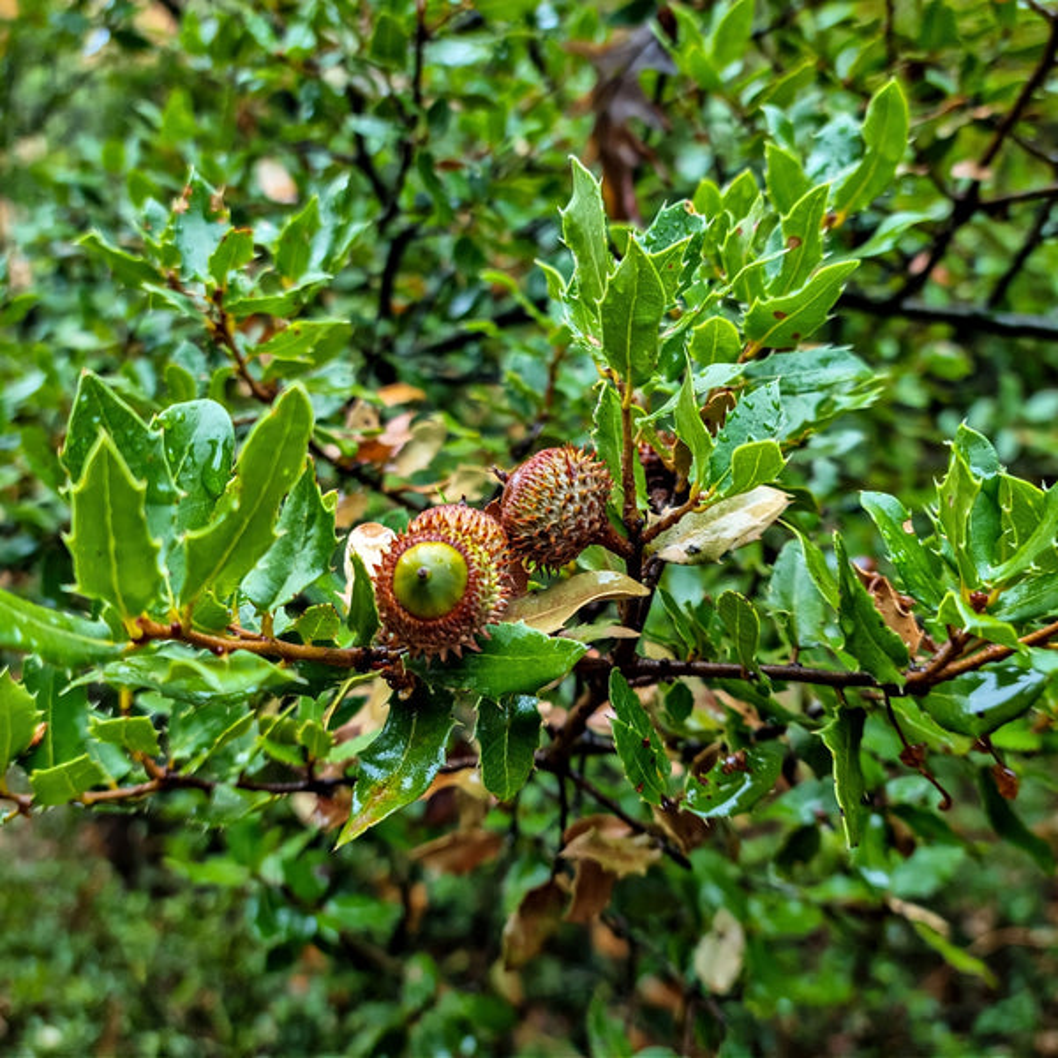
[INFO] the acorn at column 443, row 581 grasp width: 2.5 cm
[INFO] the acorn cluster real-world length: 4.5 cm
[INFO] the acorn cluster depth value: 22.9 cm
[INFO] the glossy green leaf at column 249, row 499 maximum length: 3.4 cm
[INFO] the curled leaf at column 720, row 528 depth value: 23.0 cm
